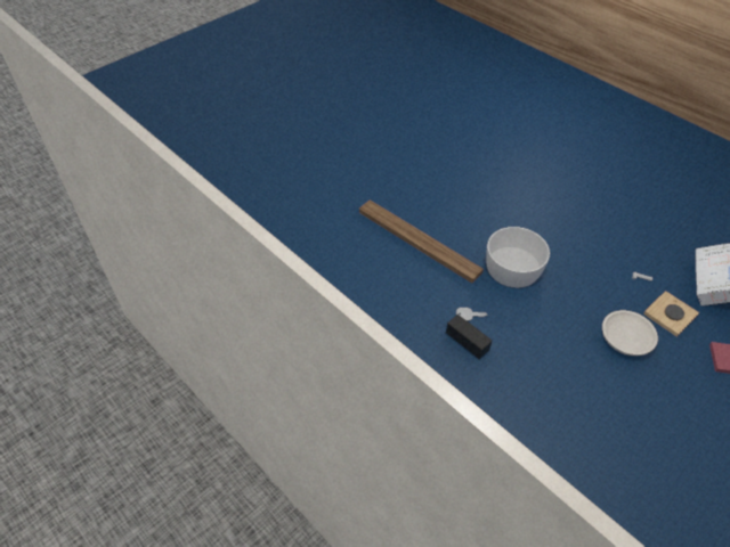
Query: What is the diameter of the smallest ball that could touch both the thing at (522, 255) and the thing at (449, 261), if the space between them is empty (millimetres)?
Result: ~9 millimetres
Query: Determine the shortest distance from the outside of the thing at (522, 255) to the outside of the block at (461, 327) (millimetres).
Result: ~122 millimetres
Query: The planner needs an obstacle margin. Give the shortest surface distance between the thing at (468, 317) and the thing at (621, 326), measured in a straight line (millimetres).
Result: ~192 millimetres
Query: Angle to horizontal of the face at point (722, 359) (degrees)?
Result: ~1°
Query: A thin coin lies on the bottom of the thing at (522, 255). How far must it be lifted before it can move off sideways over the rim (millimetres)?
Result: ~47 millimetres
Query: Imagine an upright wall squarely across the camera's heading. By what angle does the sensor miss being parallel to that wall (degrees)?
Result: ~50°
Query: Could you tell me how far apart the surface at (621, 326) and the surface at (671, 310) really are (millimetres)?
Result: ~95 millimetres
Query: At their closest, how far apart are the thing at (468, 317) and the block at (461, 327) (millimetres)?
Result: ~11 millimetres
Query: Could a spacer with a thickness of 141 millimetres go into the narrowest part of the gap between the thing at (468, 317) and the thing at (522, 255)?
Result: no
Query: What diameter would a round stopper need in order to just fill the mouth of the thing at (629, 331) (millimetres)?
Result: ~82 millimetres
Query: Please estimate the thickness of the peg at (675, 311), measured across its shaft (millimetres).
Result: ~32 millimetres
